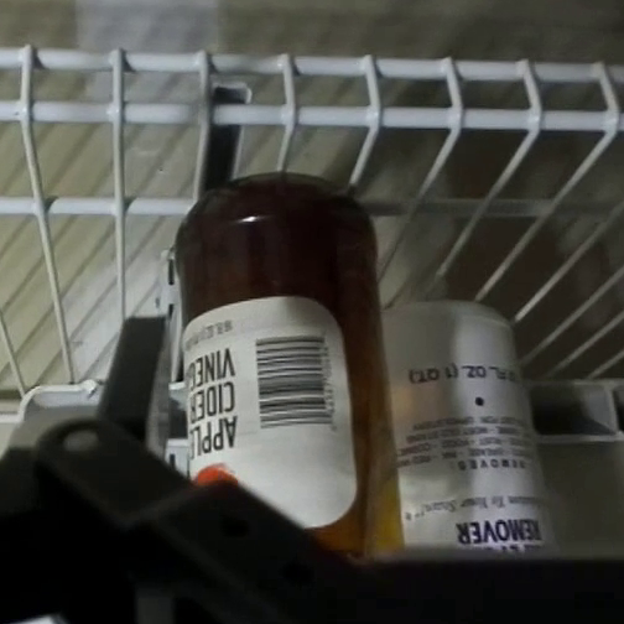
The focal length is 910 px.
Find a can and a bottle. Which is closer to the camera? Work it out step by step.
Can: at (471, 482), depth ~ 33.0 cm
Bottle: at (284, 354), depth ~ 25.0 cm
Depths: 25.0 < 33.0
Answer: bottle
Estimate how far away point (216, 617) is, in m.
0.087
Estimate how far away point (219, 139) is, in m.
0.276
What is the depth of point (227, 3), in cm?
70.1
